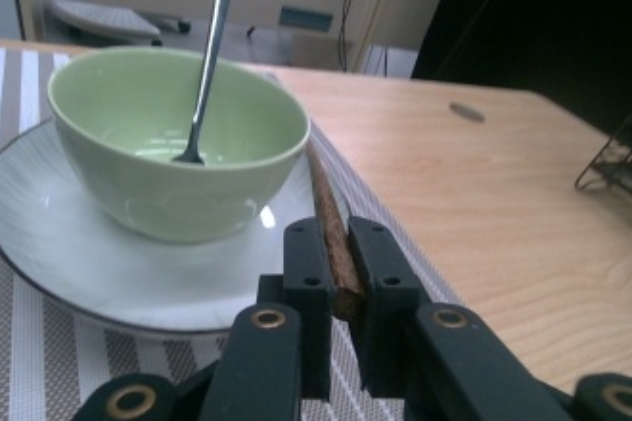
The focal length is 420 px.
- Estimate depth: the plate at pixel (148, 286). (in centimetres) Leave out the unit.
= 19
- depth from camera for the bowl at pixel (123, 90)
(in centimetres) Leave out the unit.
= 22
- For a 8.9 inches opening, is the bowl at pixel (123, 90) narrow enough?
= yes
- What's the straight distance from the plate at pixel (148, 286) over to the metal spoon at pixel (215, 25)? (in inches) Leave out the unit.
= 6
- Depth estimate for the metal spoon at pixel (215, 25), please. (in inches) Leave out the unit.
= 9
